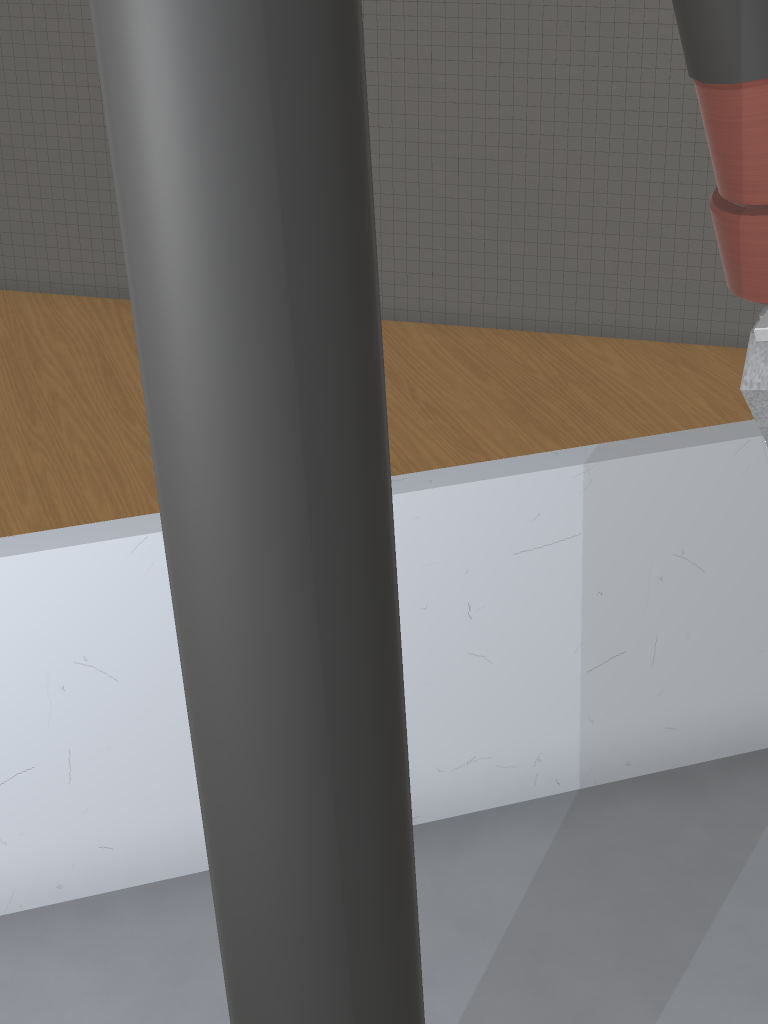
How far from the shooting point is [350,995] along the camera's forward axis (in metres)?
0.476

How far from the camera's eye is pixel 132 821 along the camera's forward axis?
0.834 m

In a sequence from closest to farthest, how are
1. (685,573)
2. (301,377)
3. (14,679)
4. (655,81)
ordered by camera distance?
1. (301,377)
2. (14,679)
3. (685,573)
4. (655,81)

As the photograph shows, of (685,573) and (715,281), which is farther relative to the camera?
(715,281)

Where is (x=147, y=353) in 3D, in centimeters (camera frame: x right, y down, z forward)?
(-5.5, -3.7, 39.4)

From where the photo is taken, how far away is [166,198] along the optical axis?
0.366 meters

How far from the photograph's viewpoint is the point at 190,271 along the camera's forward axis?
0.373 meters

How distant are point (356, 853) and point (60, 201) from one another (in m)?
3.531

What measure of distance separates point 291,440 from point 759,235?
1.010ft

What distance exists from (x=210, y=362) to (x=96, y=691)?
0.442 meters

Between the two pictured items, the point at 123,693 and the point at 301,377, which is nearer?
the point at 301,377

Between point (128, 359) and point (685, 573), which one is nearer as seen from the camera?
point (685, 573)

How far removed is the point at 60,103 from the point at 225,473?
350.2cm

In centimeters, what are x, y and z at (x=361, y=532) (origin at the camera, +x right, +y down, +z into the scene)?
(-0.5, 0.5, 41.3)

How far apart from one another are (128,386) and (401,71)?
858 mm

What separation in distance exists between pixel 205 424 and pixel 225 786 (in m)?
0.108

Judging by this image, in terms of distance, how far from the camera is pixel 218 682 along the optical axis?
1.408ft

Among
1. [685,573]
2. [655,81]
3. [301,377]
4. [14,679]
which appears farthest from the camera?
[655,81]

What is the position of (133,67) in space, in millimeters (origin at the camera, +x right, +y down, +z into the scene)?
(-53, -94, 356)

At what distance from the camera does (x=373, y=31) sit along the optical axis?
3.457 meters

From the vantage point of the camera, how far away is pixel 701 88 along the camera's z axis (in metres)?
0.628

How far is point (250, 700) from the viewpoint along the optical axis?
0.427 metres

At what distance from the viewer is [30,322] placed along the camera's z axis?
375.3 cm
